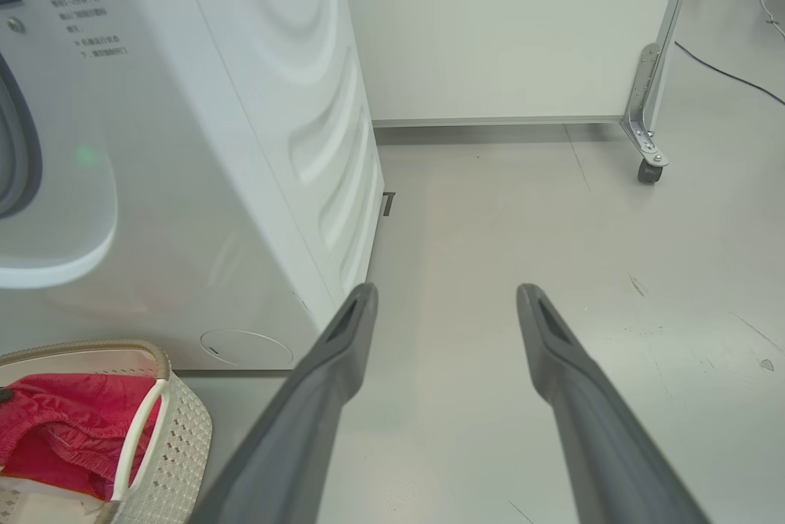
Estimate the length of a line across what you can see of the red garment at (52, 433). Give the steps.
Physical size: about 11.3 cm
Edge pixels: (41, 481), (67, 374)
Size in pixels = sqrt((67 - 41)^2 + (481 - 374)^2) = 110 px
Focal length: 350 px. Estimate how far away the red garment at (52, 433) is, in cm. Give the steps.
Depth = focal length * physical size / size in pixels = 350 * 11.3 / 110 = 36.0 cm
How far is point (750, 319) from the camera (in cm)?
52.0
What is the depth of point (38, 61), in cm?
20.7
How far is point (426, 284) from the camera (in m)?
0.607
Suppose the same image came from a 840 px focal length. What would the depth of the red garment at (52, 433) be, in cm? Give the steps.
Depth = focal length * physical size / size in pixels = 840 * 11.3 / 110 = 86.3 cm
